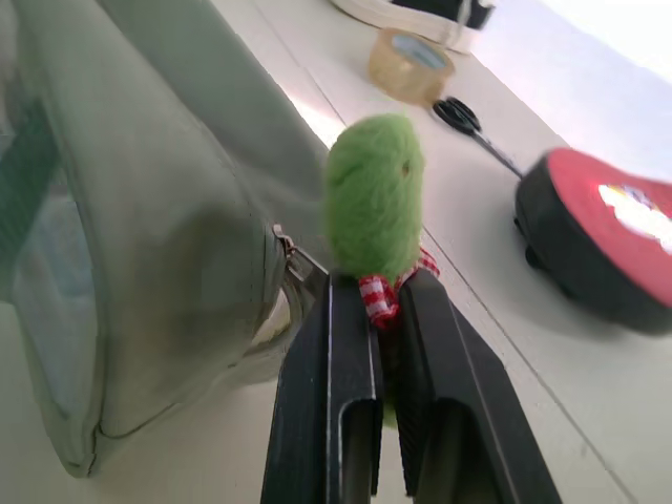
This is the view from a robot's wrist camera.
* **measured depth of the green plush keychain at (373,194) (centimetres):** 7.2
